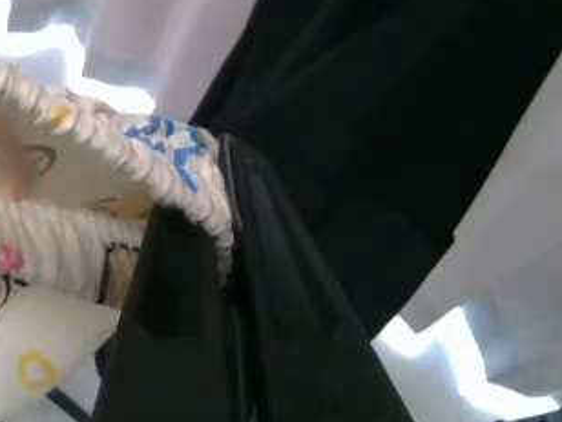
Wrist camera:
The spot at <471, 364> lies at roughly 1.3m from the camera.
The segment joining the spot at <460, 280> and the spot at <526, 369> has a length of 0.2m.
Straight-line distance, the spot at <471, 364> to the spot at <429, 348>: 0.1m.
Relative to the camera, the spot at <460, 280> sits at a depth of 1.4m.
